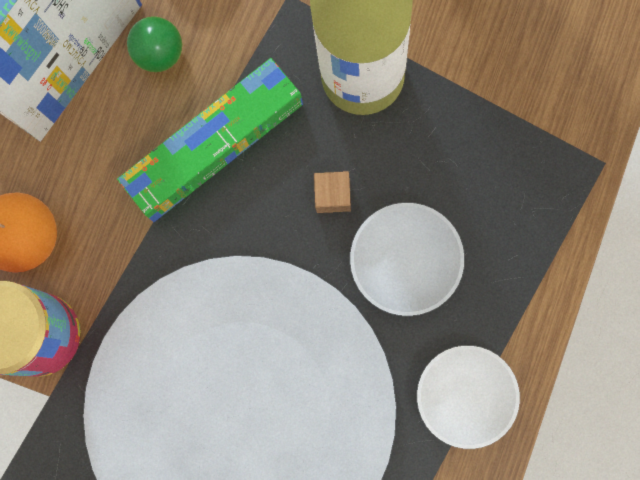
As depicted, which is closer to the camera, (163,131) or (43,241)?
(43,241)

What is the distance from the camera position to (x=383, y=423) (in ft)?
2.946

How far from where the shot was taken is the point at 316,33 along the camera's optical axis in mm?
807

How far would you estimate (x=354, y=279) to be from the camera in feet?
2.972

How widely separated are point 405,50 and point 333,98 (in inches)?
4.41

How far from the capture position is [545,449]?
5.530 ft

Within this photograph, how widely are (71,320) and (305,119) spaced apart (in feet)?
0.898

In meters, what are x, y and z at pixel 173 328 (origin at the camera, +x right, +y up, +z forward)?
(-0.129, -0.078, 0.927)

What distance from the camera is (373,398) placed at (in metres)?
0.904

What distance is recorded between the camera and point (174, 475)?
0.912 metres

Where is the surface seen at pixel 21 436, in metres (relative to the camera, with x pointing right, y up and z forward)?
(-0.489, -0.322, 1.727)

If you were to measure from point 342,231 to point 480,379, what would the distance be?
177 mm

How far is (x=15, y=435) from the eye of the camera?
5.669 feet

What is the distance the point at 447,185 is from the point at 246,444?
0.289 m

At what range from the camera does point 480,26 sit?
0.964m
